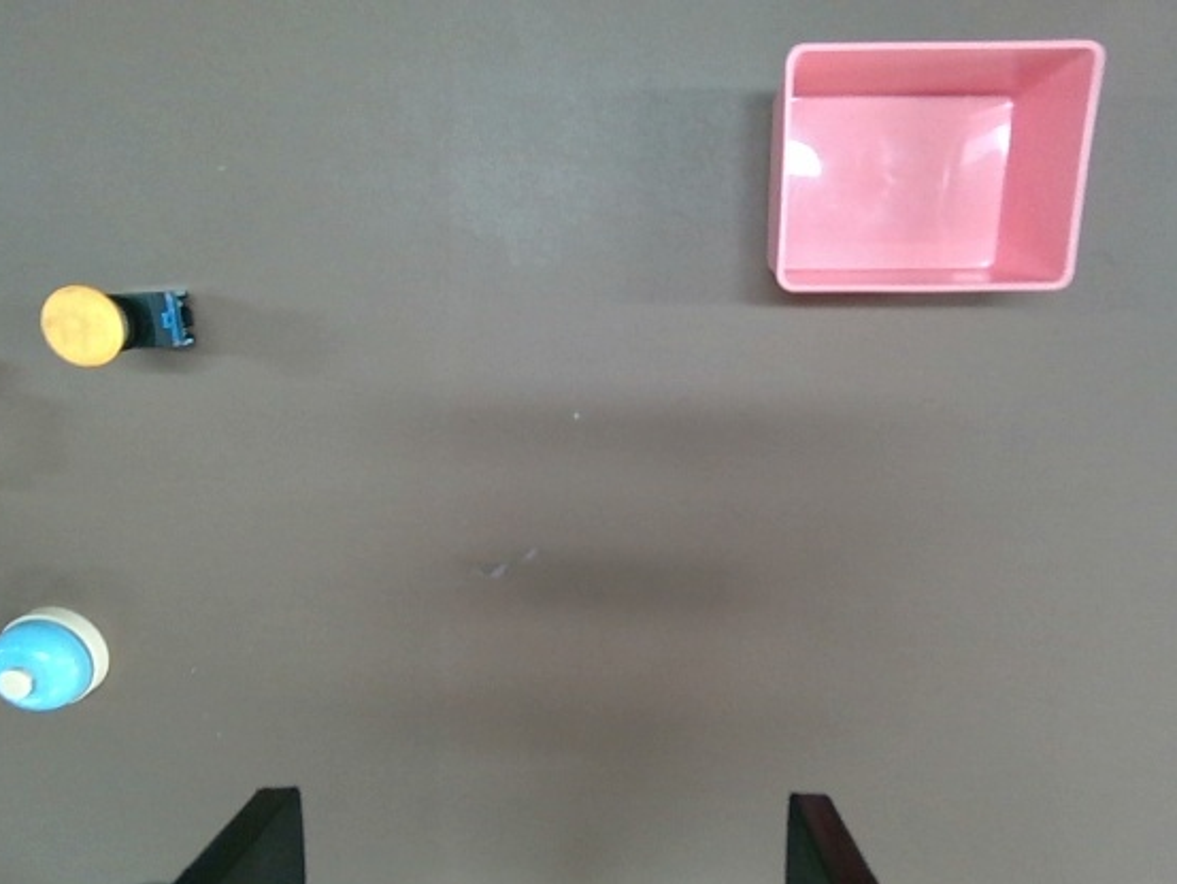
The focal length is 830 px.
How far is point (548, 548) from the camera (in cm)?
51.2
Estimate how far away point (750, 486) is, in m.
0.501
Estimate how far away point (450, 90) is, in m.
0.440
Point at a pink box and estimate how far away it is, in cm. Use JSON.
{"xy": [931, 160], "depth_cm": 44.7}
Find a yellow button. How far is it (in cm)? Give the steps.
Location: (84, 324)
Edges: (56, 352), (110, 298)
Span in pixels = √((110 − 56)² + (352 − 298)²) = 76 px
Physical span ≈ 3.9 cm
Depth = focal length × physical span ÷ span in pixels = 830 × 3.9 ÷ 76 = 42.6 cm
